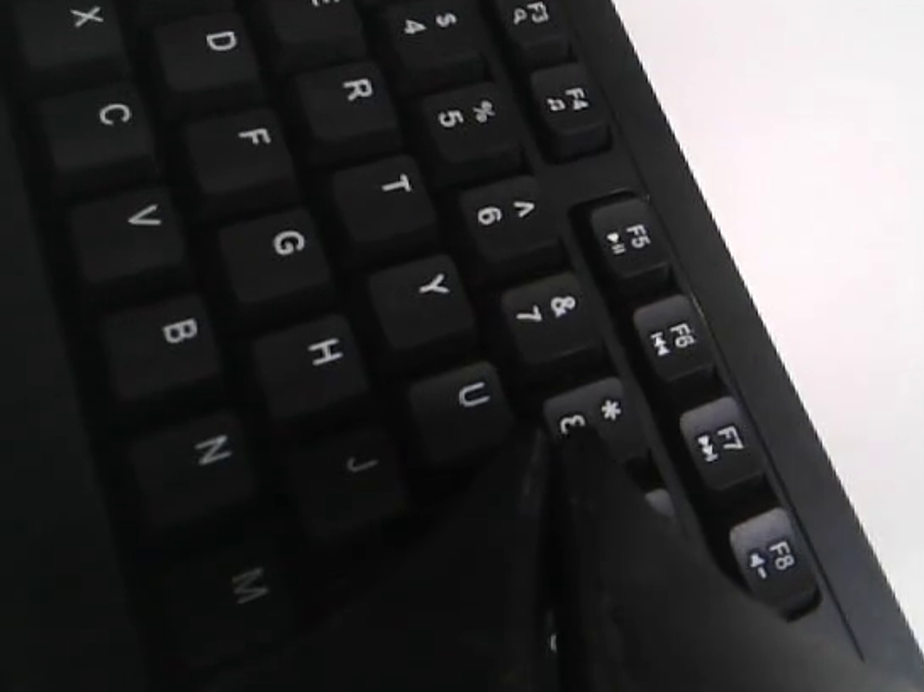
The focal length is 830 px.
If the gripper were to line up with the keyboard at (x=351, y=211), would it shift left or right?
left
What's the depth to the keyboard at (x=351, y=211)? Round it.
5 inches
